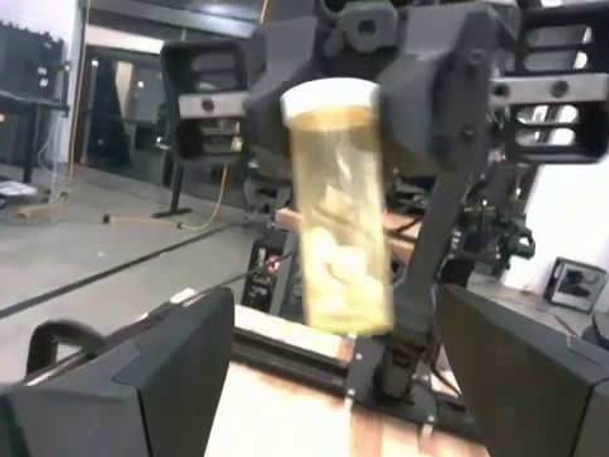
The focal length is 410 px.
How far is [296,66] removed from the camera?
140 millimetres

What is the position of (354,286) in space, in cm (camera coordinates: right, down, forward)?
(1.3, 1.5, 10.6)

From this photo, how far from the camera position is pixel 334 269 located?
0.346 ft

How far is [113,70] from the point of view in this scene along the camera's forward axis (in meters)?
5.115

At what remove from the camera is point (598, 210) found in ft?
15.464

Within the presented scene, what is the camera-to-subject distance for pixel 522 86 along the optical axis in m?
0.155

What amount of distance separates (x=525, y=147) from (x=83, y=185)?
5858mm

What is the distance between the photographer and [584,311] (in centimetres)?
481.2

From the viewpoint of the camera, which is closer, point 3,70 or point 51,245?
point 51,245

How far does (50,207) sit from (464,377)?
4.807m

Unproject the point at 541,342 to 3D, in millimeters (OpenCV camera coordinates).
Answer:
(41, 20, 71)

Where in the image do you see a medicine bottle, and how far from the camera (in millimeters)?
(339, 205), 104 millimeters

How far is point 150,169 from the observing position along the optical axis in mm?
5298

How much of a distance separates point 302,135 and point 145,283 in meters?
3.054

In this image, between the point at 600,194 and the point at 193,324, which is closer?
the point at 193,324

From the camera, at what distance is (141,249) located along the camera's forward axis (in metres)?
3.546

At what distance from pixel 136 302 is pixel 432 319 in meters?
2.447

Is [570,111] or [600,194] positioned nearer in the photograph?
[570,111]
